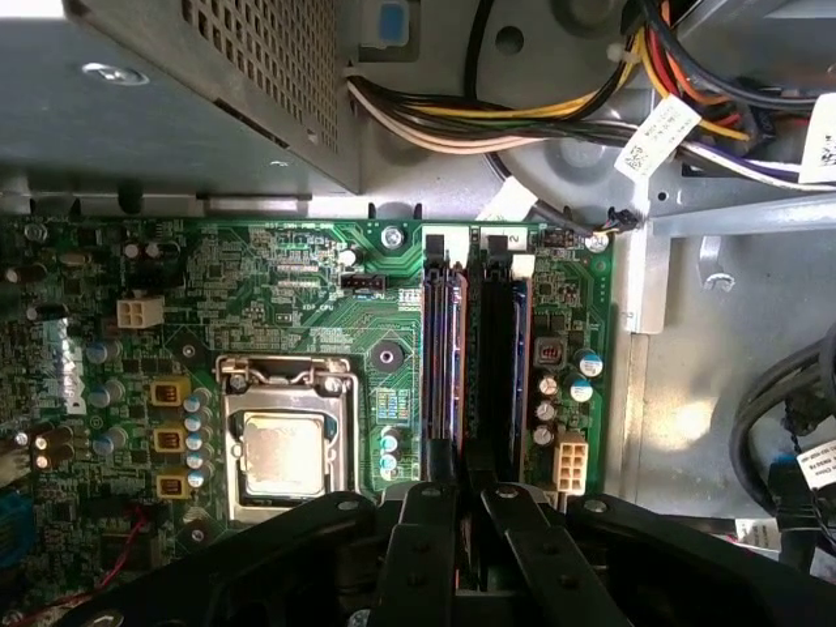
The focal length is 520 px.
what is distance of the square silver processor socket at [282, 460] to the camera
Approximately 19.4cm.

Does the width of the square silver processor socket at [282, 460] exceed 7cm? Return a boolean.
False

